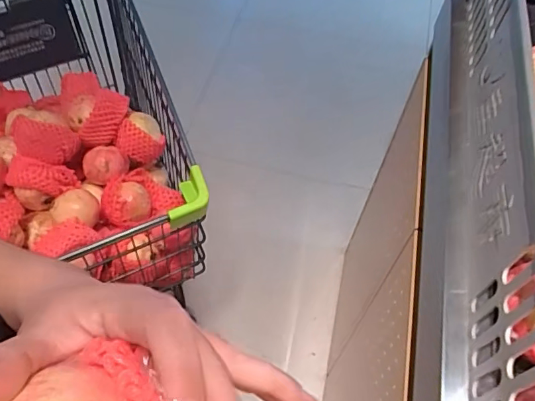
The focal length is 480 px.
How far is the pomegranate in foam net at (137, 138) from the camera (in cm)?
84.0
